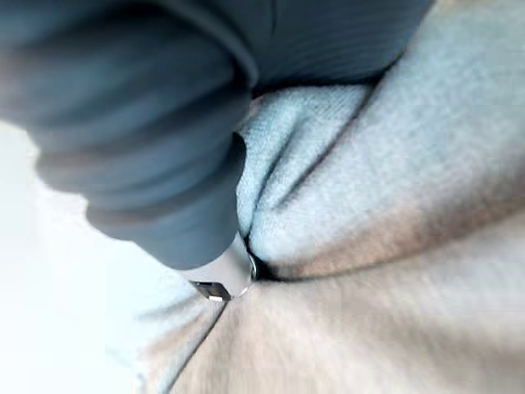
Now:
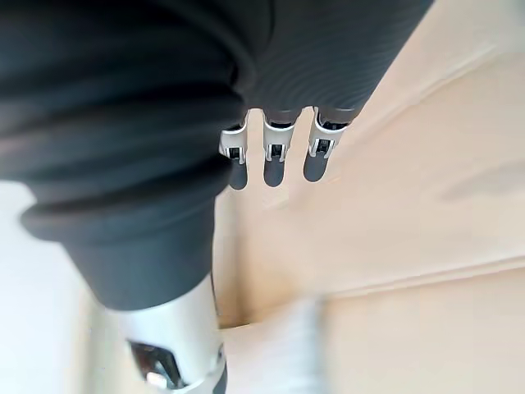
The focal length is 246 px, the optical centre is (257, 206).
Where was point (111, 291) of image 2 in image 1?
on the gripper
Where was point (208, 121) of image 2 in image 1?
on the gripper
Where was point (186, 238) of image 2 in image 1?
on the gripper
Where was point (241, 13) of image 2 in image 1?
on the gripper
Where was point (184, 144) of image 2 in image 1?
on the gripper
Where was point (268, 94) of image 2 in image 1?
on the gripper
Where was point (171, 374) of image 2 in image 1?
on the gripper
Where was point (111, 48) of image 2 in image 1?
on the gripper
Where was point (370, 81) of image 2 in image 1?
on the gripper
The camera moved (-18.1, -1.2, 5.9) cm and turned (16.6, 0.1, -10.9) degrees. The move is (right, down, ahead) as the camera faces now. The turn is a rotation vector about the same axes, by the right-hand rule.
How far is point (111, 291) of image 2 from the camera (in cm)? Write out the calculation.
In image 1: it moves with the camera, so can't triangulate
Estimated depth ≈ 6.6 cm
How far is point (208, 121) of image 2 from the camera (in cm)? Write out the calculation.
In image 1: it moves with the camera, so can't triangulate
Estimated depth ≈ 5.3 cm
